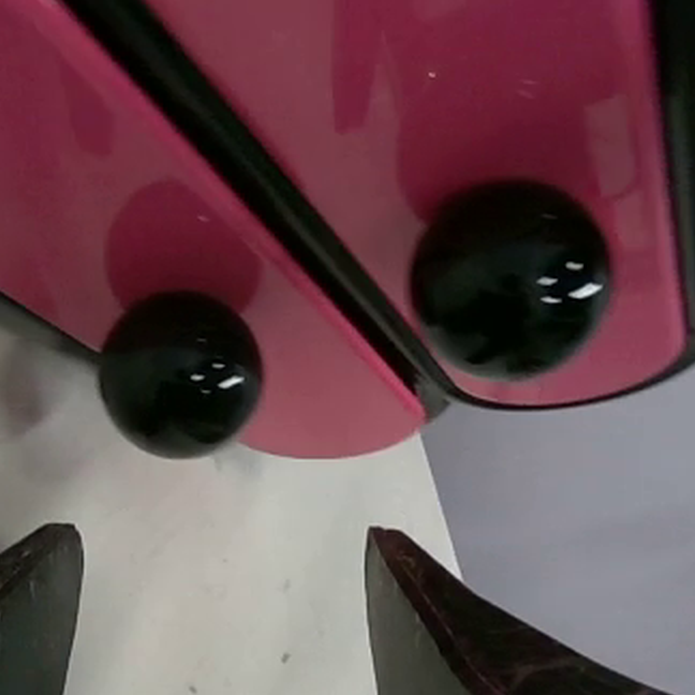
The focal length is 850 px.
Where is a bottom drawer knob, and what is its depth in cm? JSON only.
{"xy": [181, 374], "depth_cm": 14.2}
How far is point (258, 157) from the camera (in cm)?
11.8
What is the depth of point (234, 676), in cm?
22.0
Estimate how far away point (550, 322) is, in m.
0.121
